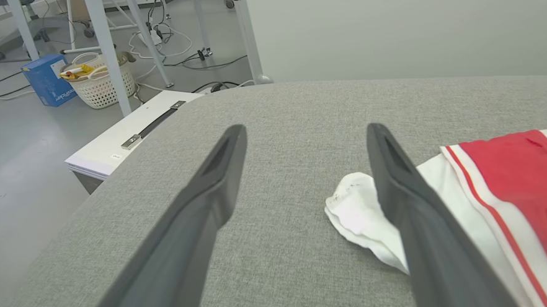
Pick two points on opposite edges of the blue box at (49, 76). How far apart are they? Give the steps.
Actual size ≈ 21.1 cm
Endpoints: (40, 58), (62, 103)
Size in the image = √((62 - 40)² + (103 - 58)²) = 50 px
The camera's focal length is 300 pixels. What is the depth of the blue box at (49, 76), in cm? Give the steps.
Distance from the camera = focal length × actual size / size in the image = 300 × 21.1 / 50 = 126.6 cm
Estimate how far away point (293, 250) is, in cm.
20.5
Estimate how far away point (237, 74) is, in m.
1.347
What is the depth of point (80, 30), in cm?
230.7
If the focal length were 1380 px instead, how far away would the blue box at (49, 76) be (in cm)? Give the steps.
Distance from the camera = focal length × actual size / size in the image = 1380 × 21.1 / 50 = 582.4 cm
